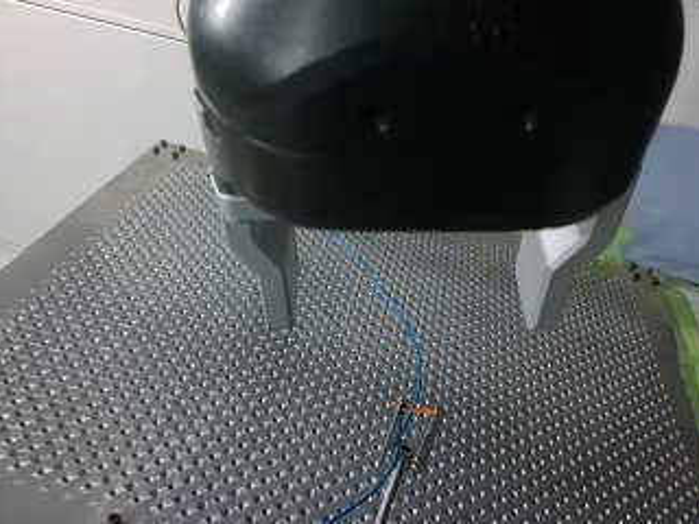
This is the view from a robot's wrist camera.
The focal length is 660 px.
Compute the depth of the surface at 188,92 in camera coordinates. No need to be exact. about 1.53m
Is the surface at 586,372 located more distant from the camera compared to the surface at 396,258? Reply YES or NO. NO
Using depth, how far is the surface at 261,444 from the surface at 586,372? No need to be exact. about 0.41m
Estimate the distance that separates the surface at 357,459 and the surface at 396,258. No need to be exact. about 0.37m
